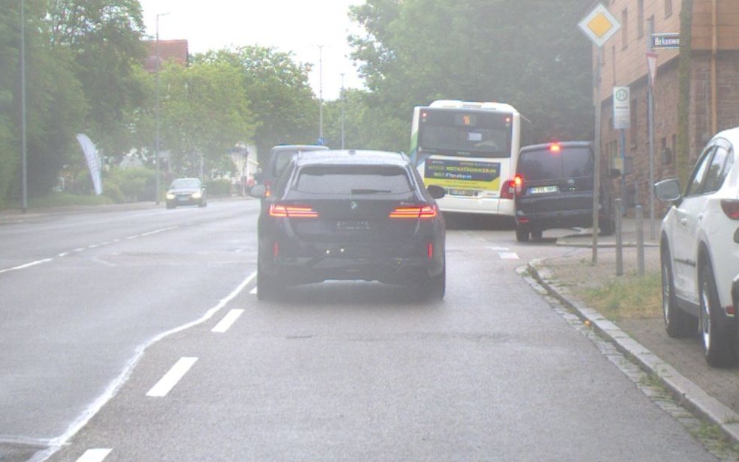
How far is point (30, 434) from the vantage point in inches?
521

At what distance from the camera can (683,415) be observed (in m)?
14.7

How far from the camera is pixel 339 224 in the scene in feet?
82.1

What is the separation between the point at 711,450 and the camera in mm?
12730

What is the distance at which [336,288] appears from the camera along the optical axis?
26189 millimetres

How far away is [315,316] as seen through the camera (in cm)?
2305

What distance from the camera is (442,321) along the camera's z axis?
21733 millimetres

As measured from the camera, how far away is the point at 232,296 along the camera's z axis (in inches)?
981
